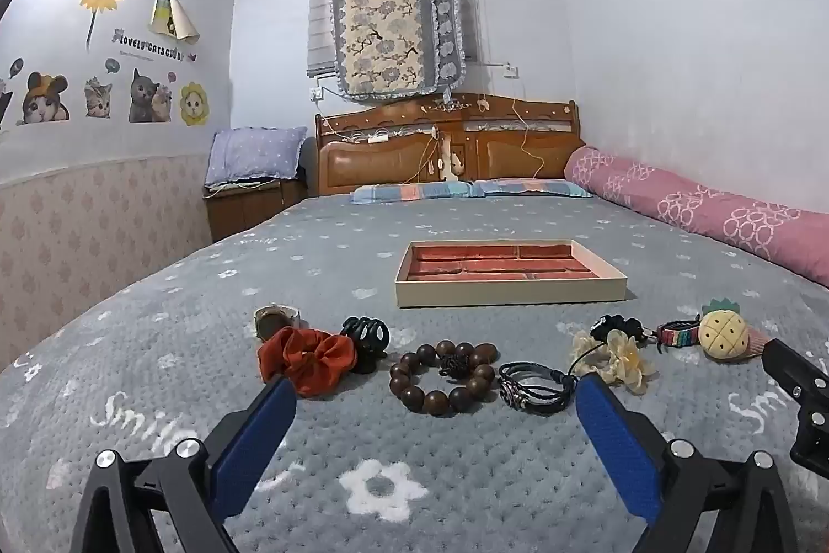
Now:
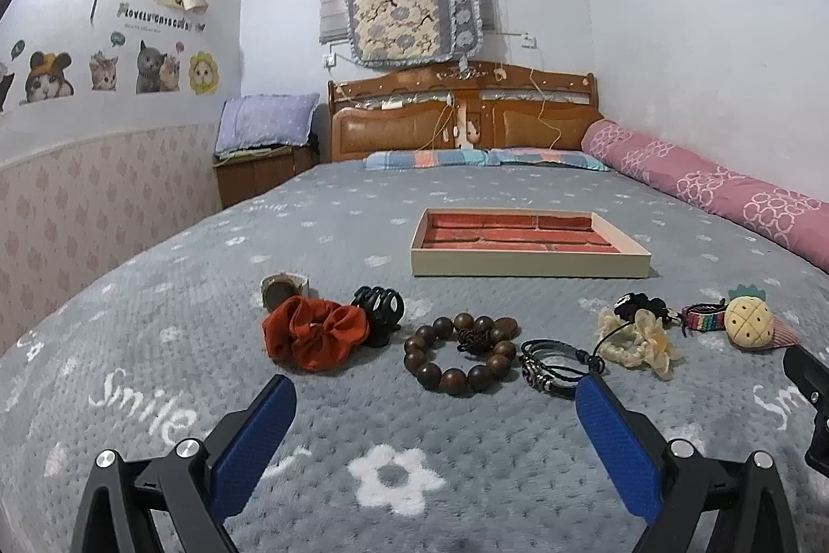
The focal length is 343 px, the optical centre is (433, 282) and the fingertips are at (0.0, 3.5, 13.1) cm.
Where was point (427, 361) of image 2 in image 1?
[411, 385]
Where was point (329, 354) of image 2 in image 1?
[320, 380]
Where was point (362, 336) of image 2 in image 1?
[350, 363]
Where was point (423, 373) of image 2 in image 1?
[408, 395]
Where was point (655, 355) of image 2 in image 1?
[627, 372]
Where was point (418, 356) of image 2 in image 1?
[403, 381]
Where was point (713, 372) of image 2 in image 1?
[688, 384]
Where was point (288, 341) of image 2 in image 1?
[282, 368]
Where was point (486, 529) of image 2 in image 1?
[467, 532]
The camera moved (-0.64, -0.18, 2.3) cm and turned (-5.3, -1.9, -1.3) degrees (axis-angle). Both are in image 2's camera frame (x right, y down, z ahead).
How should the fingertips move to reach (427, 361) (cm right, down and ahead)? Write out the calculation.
In image 1: (411, 385)
Lens distortion: too large to triangulate
Estimated depth ≈ 26.4 cm
Right of the camera = (x - centre x) · depth / focal length = (427 - 433) · 26.4 / 343 = -0.5 cm
Down from the camera = (y - centre y) · depth / focal length = (361 - 282) · 26.4 / 343 = 6.1 cm
Offset = (right, down, depth) - fingertips = (-0.5, 6.1, 26.4) - (0.0, 3.5, 13.1) = (-0.5, 2.6, 13.3) cm
Is that point where the fingertips would close? no
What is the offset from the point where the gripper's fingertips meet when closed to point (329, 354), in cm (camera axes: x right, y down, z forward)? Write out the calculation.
In image 1: (320, 380)
Lens distortion: too large to triangulate
Estimated depth ≈ 26.7 cm
Right of the camera ≈ -8.6 cm
Down from the camera ≈ 5.9 cm
Offset = (right, down, depth) - fingertips = (-8.6, 5.9, 26.7) - (0.0, 3.5, 13.1) = (-8.6, 2.4, 13.6) cm
Is that point where the fingertips would close? no
